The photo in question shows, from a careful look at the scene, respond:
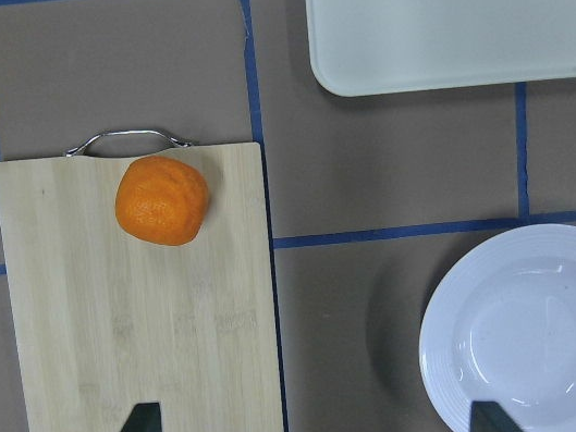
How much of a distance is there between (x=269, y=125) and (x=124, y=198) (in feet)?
0.490

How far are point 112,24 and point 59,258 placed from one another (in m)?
0.216

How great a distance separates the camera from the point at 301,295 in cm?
47.6

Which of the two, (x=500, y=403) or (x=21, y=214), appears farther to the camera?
(x=500, y=403)

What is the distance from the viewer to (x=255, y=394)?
0.469 m

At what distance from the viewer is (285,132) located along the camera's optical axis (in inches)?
18.21

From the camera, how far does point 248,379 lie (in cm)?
46.7

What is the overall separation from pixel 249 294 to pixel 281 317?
0.133ft

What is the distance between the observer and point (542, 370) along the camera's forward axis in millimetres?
484

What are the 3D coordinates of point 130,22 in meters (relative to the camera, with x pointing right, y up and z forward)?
(-0.141, 0.173, 0.450)

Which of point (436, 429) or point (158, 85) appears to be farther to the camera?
point (436, 429)

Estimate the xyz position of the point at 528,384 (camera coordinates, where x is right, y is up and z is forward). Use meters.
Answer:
(0.230, -0.162, 0.483)

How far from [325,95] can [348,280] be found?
0.173 meters

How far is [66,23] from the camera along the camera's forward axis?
1.471 ft

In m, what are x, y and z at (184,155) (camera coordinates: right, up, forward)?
(-0.093, 0.055, 0.451)

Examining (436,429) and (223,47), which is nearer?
(223,47)

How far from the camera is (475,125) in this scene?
0.468 metres

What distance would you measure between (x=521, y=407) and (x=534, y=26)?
351 mm

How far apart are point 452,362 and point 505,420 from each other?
0.355 m

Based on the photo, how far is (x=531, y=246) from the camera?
17.65 inches

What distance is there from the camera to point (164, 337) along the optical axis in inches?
18.19
